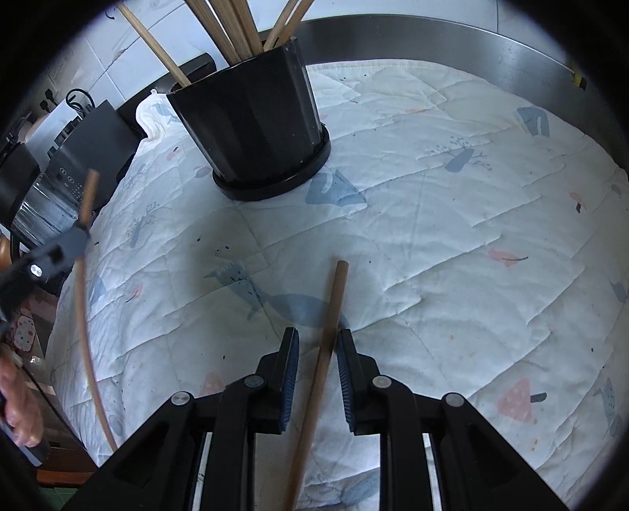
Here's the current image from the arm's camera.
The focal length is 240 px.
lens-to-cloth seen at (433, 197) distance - 15.5 centimetres
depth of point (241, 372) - 12.8 centimetres
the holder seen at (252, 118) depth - 12.8 centimetres
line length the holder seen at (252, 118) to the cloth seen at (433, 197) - 13.6 centimetres
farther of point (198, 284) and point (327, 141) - point (327, 141)
